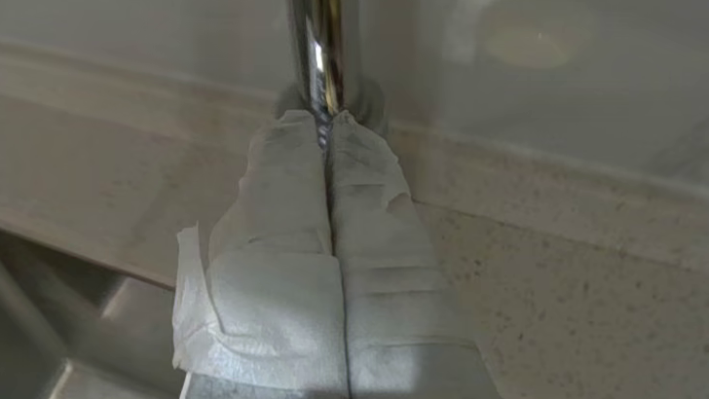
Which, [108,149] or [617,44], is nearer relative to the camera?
[617,44]

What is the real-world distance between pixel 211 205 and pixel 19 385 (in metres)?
0.269

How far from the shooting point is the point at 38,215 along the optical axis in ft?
1.211

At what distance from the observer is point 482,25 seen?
27.9 cm

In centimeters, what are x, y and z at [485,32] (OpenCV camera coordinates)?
(5.5, -7.3, 28.1)

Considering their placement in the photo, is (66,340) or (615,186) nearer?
(615,186)

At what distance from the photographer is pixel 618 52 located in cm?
27.1

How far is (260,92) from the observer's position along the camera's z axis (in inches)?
13.94

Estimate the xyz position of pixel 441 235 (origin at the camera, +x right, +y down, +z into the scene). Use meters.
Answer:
(0.045, 0.019, 0.350)

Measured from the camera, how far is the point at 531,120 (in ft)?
1.017

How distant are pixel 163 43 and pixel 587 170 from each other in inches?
9.26

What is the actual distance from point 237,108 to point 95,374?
0.306 metres

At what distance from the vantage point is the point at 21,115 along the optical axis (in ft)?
1.359

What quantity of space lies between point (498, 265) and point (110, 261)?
0.214m

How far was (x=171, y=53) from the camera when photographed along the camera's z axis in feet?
1.158

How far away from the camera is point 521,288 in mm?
330

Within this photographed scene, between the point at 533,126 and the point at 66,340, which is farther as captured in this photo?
the point at 66,340

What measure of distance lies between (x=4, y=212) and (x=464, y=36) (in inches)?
11.56

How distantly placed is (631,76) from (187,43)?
221 millimetres

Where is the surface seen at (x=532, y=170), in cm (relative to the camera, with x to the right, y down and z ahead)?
(8.5, -1.5, 32.3)

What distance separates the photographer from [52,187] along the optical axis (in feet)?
1.247
